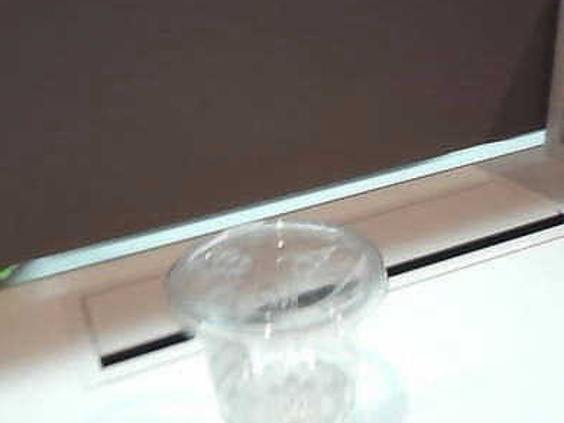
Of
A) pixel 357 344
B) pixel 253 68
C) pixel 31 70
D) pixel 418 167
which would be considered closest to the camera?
pixel 357 344

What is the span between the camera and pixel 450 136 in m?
0.603

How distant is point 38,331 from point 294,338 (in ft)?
0.832

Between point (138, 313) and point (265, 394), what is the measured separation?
0.199m

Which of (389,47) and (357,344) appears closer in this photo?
(357,344)

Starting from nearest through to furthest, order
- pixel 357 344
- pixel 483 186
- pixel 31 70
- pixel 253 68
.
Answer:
1. pixel 357 344
2. pixel 31 70
3. pixel 253 68
4. pixel 483 186

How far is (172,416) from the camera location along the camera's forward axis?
0.355 meters

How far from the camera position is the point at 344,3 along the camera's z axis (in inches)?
19.97

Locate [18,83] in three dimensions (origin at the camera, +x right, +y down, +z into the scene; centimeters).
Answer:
(-17.5, -8.5, 43.6)

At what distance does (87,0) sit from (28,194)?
142 mm

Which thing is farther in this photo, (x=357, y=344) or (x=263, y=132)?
(x=263, y=132)

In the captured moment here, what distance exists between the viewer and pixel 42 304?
0.472 m

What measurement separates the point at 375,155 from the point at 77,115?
10.07 inches

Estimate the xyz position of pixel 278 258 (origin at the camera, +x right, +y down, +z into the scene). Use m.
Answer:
(-0.002, 0.021, 0.298)

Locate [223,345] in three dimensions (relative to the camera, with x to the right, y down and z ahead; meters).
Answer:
(-0.024, 0.055, 0.265)

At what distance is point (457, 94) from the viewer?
23.06 inches

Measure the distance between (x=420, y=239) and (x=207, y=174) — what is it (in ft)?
0.573

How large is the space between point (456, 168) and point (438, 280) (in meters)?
0.205

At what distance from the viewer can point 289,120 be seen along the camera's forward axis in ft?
1.742

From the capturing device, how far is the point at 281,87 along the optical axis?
516 mm

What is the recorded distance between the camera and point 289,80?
1.692 feet

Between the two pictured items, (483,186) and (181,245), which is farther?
(483,186)

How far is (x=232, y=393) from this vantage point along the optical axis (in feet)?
0.922
